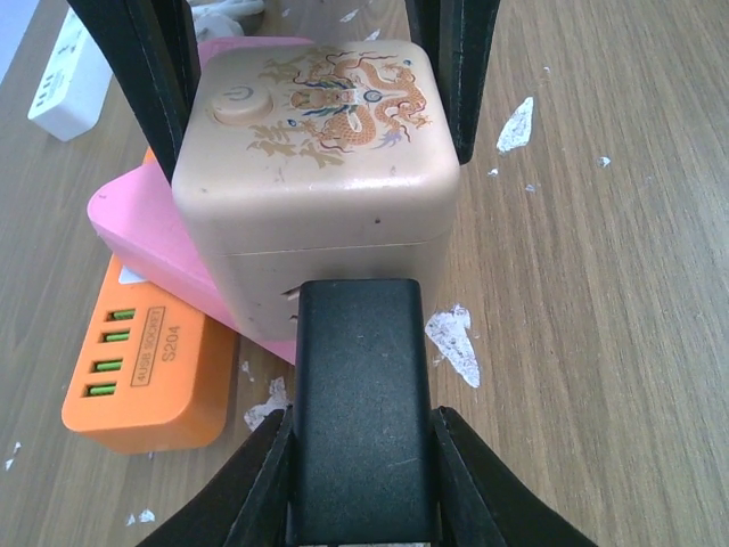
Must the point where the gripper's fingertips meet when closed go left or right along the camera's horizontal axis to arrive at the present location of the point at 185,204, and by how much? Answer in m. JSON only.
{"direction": "left", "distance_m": 0.034}

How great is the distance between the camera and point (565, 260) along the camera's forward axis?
0.535ft

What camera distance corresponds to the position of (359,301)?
9.0cm

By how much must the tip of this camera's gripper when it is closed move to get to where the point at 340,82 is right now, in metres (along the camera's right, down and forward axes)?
(-0.006, -0.077, 0.001)

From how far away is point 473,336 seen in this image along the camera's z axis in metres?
0.168

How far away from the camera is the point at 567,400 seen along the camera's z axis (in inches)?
5.74

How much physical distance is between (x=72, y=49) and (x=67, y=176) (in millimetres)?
118

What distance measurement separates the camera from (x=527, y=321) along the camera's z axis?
0.528 ft

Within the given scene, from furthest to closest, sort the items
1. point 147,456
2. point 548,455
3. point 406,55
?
point 147,456, point 548,455, point 406,55

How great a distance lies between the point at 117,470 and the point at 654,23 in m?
0.318

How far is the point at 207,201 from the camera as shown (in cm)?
8.1

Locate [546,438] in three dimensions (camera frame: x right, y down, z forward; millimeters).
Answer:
(60, 52, 145)

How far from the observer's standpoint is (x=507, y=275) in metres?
0.171

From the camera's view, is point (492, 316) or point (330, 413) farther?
point (492, 316)

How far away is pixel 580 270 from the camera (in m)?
0.159

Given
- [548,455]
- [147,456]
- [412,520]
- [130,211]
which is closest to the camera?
[412,520]

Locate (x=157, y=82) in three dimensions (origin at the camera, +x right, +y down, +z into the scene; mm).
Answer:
(-41, -39, 89)

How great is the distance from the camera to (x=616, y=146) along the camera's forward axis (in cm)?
17.0

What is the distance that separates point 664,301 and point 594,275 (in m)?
0.023

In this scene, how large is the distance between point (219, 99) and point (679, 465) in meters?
0.155

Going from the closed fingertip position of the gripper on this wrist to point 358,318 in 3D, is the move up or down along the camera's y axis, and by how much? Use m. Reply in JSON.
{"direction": "up", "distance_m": 0.026}

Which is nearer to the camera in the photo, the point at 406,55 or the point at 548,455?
the point at 406,55

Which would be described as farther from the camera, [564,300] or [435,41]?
[564,300]

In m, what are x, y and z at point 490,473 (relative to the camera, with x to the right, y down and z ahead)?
(0.019, 0.029, 0.066)

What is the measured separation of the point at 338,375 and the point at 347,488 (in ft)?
0.063

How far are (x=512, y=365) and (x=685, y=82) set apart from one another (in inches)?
4.97

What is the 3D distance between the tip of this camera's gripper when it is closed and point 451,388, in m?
0.076
